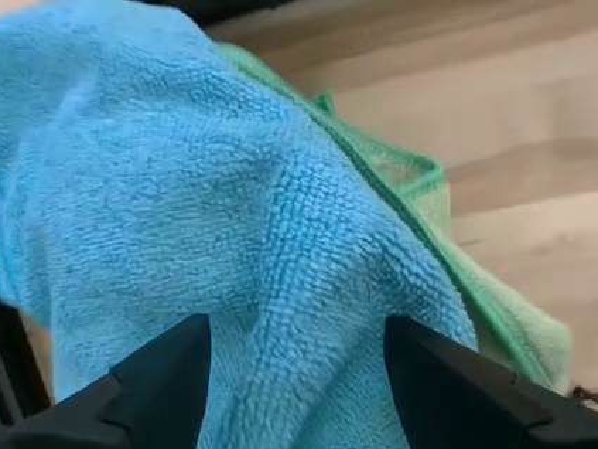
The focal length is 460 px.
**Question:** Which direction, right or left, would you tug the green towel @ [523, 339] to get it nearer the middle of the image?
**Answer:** left

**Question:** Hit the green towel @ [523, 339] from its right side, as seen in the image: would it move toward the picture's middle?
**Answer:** yes

